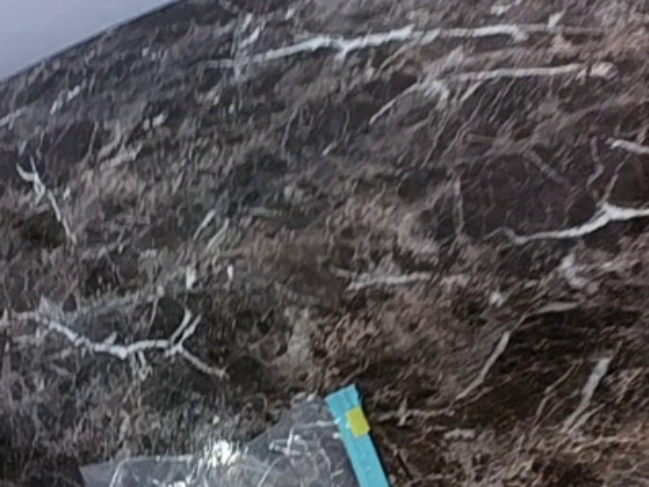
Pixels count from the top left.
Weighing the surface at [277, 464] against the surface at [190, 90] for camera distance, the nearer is the surface at [277, 464].
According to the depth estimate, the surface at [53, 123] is 529 mm from the camera.
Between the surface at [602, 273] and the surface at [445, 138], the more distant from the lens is the surface at [445, 138].
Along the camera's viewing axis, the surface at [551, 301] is 273 mm out.
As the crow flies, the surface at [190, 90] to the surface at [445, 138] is 232 mm.
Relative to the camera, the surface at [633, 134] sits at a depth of 293 mm.
